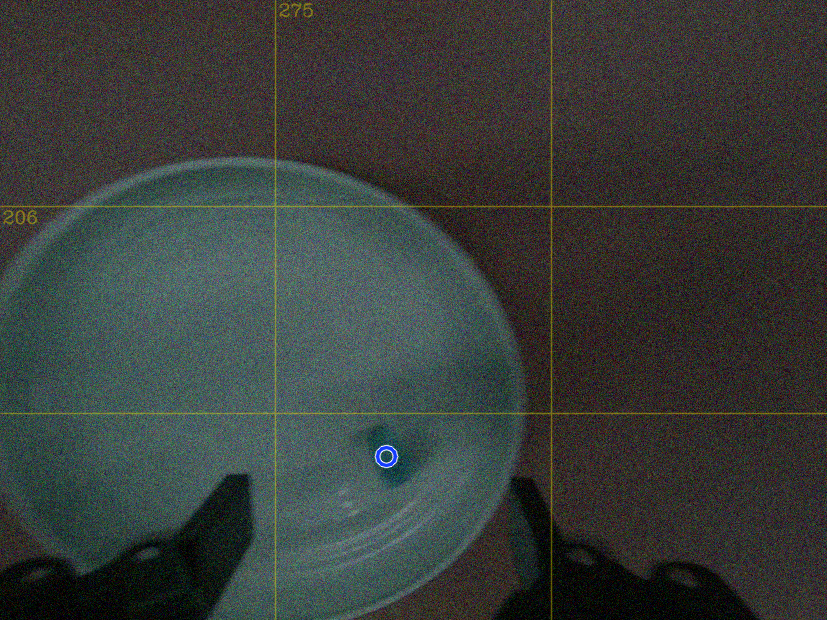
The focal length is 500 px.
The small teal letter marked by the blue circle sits 0.213 meters from the camera.
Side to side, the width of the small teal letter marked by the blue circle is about 0.016 meters.
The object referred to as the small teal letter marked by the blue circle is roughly 0.027 meters long.
